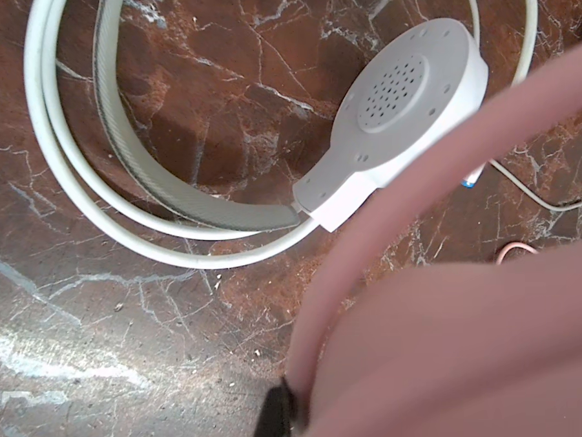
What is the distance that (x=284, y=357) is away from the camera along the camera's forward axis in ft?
1.082

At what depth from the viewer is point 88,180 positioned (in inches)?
9.12

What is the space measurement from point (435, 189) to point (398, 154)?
5.92 inches

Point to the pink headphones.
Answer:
[550, 383]

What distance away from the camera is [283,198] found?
293 mm

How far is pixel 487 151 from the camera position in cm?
6.5

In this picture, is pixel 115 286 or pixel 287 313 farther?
pixel 287 313

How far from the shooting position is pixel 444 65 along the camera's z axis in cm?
21.9

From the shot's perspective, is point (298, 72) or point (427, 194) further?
point (298, 72)

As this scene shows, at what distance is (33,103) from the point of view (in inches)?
7.15

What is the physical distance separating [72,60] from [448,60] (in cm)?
19.4

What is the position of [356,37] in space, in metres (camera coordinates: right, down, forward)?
(0.045, -0.115, 0.282)

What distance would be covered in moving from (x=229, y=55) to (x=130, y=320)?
159 millimetres

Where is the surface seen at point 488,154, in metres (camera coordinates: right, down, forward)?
(0.030, -0.009, 0.065)

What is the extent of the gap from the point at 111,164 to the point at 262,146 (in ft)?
0.294

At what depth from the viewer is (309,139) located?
288 mm

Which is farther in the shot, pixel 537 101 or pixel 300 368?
pixel 300 368

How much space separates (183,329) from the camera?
11.33 inches
